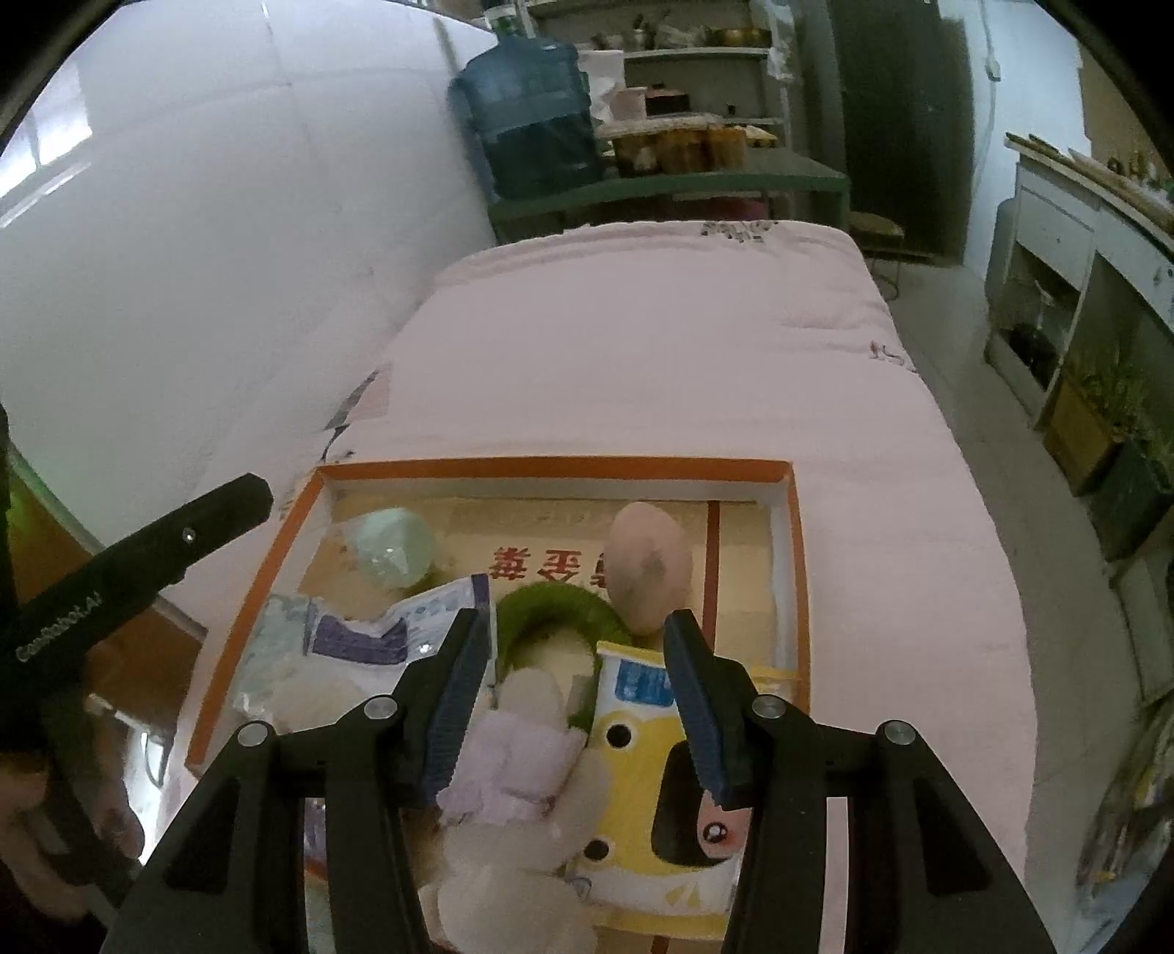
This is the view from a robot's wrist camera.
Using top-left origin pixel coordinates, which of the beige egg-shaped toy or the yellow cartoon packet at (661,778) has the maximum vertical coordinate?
the yellow cartoon packet
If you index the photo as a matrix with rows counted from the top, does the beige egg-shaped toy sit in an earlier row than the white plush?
yes
